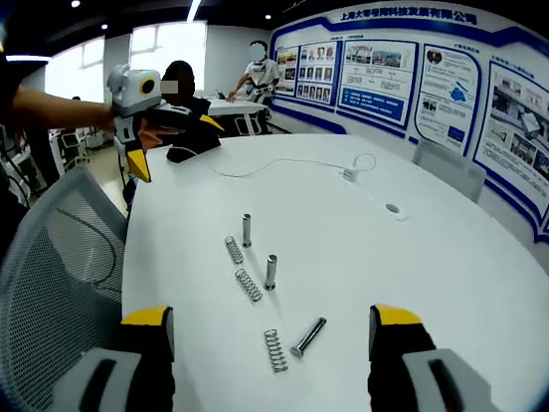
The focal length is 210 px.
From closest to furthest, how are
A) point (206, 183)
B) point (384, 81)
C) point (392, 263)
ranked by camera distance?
point (392, 263), point (206, 183), point (384, 81)

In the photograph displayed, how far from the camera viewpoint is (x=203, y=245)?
1.091 ft

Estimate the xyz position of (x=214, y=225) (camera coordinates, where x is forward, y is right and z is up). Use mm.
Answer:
(380, -113, -36)

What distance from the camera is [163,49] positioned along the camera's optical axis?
3.037m

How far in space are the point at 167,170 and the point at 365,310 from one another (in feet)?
2.034

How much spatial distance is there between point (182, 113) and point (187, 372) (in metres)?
0.353

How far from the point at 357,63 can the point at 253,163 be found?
260.3cm

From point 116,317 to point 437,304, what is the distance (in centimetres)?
52.8

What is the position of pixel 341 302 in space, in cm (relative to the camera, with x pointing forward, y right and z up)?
(25.8, 9.3, -13.2)

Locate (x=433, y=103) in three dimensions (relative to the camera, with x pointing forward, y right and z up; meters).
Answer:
(1.467, 1.597, 1.048)

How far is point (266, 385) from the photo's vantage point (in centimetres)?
15.9

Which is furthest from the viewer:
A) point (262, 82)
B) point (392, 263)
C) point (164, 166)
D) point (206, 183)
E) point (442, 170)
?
point (262, 82)

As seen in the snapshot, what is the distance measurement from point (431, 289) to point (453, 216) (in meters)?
0.391

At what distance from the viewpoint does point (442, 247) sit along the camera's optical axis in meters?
0.364

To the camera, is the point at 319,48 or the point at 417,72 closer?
the point at 417,72

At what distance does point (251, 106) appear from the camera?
215.6 cm

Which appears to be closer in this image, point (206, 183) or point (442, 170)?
point (206, 183)

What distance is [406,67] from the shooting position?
1581 millimetres

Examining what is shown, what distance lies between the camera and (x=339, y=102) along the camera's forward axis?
2691mm

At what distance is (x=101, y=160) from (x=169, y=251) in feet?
12.677

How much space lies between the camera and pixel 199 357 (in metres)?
0.177

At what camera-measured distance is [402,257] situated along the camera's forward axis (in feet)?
1.106

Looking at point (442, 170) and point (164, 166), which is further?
point (442, 170)
